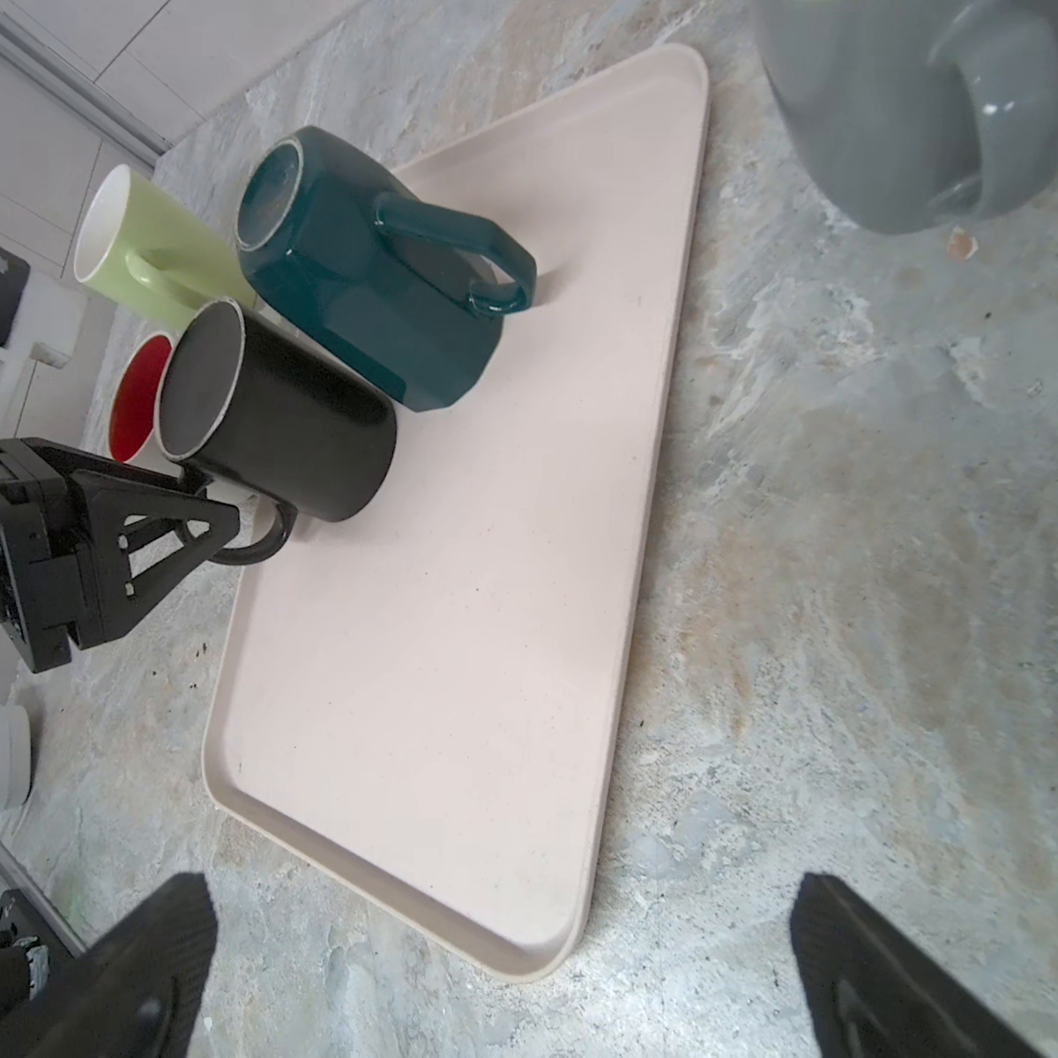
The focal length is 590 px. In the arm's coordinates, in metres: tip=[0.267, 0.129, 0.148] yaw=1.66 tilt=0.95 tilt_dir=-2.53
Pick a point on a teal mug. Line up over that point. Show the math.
Teal mug: pixel (379, 301)
Where the gripper would land: (738, 832)
Error right in the picture ~ -0.112 m
Error up in the picture ~ 0.205 m
Picture right, in the arm's axes = (cos(yaw), sin(yaw)) = (cos(1.66), sin(1.66)) = (-0.089, 0.996)
Picture up, in the arm's axes = (-sin(yaw), cos(yaw)) = (-0.996, -0.089)
Move = error right * picture right + error up * picture up = -0.112 * (-0.089, 0.996) + 0.205 * (-0.996, -0.089) = (-0.194, -0.130) m
Target = tip + move = (0.267, 0.129) + (-0.194, -0.130) = (0.073, -0.001) m
Length of the move = sqrt((-0.194)**2 + (-0.130)**2) = 0.234 m
Lined up before the move (within 0.02 m)? 0.234 >= 0.02, so no
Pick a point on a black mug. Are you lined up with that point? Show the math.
Black mug: pixel (304, 449)
Where the gripper would land: (738, 832)
Error right in the picture ~ -0.185 m
Error up in the picture ~ 0.167 m
Picture right, in the arm's axes = (cos(yaw), sin(yaw)) = (cos(1.66), sin(1.66)) = (-0.089, 0.996)
Picture up, in the arm's axes = (-sin(yaw), cos(yaw)) = (-0.996, -0.089)
Move = error right * picture right + error up * picture up = -0.185 * (-0.089, 0.996) + 0.167 * (-0.996, -0.089) = (-0.150, -0.199) m
Target = tip + move = (0.267, 0.129) + (-0.150, -0.199) = (0.117, -0.070) m
Length of the move = sqrt((-0.150)**2 + (-0.199)**2) = 0.249 m
Lined up (within 0.02 m)? 0.249 >= 0.02, so no
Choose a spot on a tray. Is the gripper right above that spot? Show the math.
Tray: pixel (461, 641)
Where the gripper would land: (738, 832)
Error right in the picture ~ -0.121 m
Error up in the picture ~ 0.074 m
Picture right, in the arm's axes = (cos(yaw), sin(yaw)) = (cos(1.66), sin(1.66)) = (-0.089, 0.996)
Picture up, in the arm's axes = (-sin(yaw), cos(yaw)) = (-0.996, -0.089)
Move = error right * picture right + error up * picture up = -0.121 * (-0.089, 0.996) + 0.074 * (-0.996, -0.089) = (-0.063, -0.127) m
Target = tip + move = (0.267, 0.129) + (-0.063, -0.127) = (0.204, 0.002) m
Length of the move = sqrt((-0.063)**2 + (-0.127)**2) = 0.142 m
Lined up (within 0.02 m)? 0.142 >= 0.02, so no
